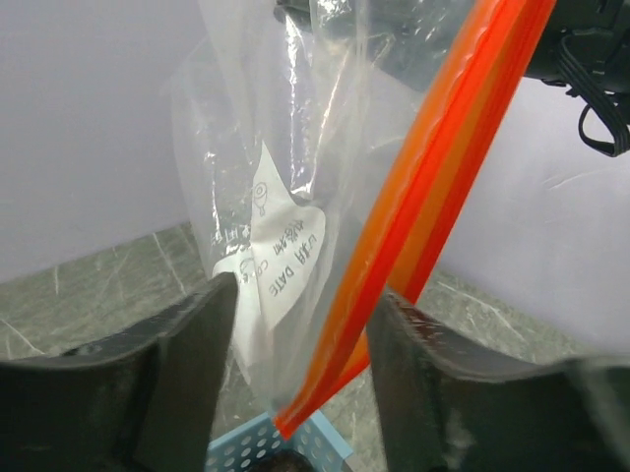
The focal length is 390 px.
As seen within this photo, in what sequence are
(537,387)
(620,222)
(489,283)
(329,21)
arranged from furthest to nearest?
(489,283)
(620,222)
(329,21)
(537,387)

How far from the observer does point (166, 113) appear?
56.4 cm

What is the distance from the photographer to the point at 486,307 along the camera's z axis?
0.604m

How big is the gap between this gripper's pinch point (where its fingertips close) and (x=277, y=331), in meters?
0.026

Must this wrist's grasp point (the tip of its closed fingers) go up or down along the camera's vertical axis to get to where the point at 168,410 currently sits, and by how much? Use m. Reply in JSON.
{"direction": "down", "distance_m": 0.020}

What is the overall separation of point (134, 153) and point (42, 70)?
15.1 cm

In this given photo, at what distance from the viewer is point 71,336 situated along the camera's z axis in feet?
1.454

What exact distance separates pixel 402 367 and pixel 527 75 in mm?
178

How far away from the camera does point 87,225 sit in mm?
553

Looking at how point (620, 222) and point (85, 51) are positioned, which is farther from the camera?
point (620, 222)

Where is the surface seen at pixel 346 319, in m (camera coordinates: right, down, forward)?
(0.010, 0.024, 0.115)

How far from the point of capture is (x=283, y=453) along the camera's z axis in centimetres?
30.8

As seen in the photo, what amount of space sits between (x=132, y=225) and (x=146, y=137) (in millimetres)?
145

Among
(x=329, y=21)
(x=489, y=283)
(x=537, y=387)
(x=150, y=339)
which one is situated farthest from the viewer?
(x=489, y=283)

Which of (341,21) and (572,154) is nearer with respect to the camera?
(341,21)

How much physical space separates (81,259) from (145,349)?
0.572 m

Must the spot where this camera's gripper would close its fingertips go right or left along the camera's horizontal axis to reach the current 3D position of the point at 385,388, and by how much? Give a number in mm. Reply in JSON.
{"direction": "right", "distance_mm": 18}

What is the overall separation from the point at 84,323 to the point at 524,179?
64.3 centimetres

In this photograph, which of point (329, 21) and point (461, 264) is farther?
point (461, 264)

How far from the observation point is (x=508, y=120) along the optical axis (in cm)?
57.5

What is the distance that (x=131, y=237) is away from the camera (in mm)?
620

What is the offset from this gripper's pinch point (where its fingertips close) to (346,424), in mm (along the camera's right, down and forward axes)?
(32, 175, 249)

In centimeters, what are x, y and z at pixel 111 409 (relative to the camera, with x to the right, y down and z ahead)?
(-3.3, 2.8, 6.2)

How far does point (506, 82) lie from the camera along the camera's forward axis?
3.27 inches

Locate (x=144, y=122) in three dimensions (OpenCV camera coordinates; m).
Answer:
(-0.242, -0.166, 0.545)

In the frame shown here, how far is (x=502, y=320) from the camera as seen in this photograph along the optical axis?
581 mm

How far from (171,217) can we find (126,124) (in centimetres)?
18.2
